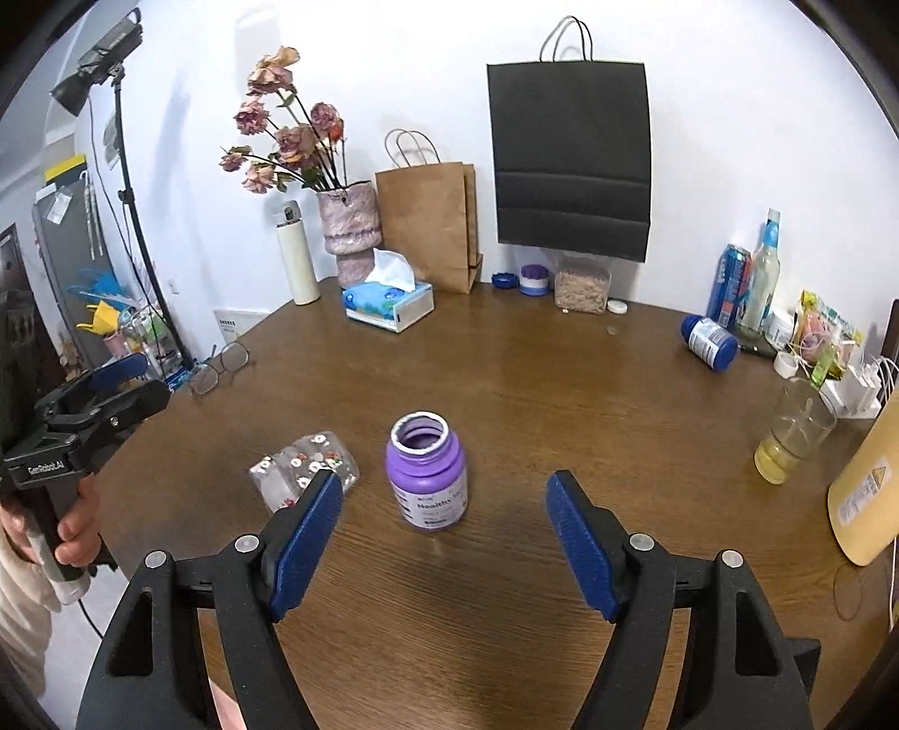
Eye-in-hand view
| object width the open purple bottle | 60 mm. |
